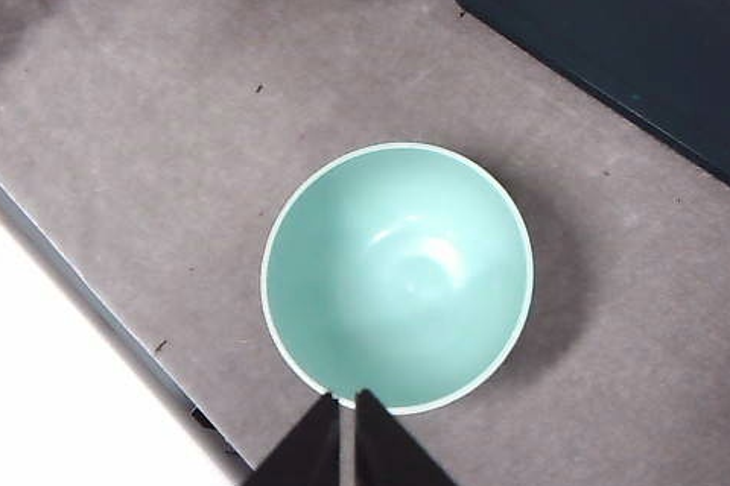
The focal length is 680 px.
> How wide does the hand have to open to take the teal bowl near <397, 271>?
About 11.6 cm
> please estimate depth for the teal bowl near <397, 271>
About 34.5 cm
